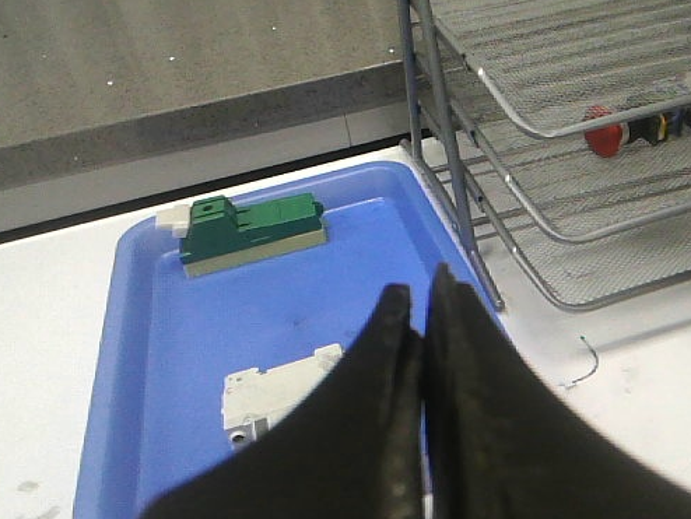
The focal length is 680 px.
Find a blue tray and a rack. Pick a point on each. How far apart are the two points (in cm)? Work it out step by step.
Blue tray: pixel (179, 332), depth ≈ 52.4 cm
Rack: pixel (556, 35), depth ≈ 54.0 cm
Gap across the image ≈ 36.9 cm
Depth gap = 54.0 − 52.4 = 1.6 cm
Distance = √(gap across the image² + depth gap²) = √(36.9² + 1.6²) = 36.9 cm
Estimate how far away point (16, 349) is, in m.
0.53
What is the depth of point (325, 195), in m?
0.64
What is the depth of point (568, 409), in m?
0.08
